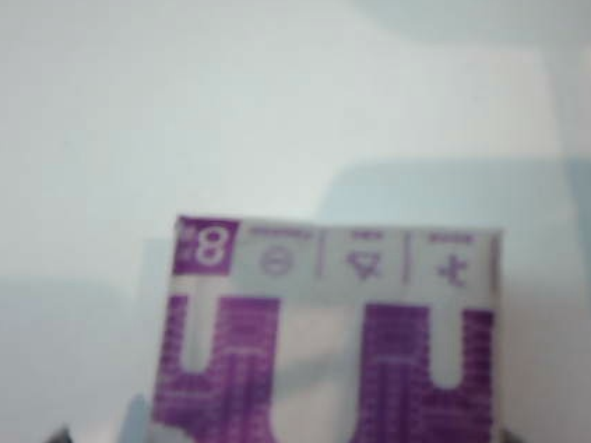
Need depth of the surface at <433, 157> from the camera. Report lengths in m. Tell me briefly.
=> About 0.130 meters from the camera.
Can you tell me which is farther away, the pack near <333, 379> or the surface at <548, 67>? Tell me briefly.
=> It would be the surface at <548, 67>.
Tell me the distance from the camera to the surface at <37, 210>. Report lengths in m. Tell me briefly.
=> 0.140 meters.
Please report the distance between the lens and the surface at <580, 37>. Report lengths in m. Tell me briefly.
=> Its depth is about 0.132 meters.
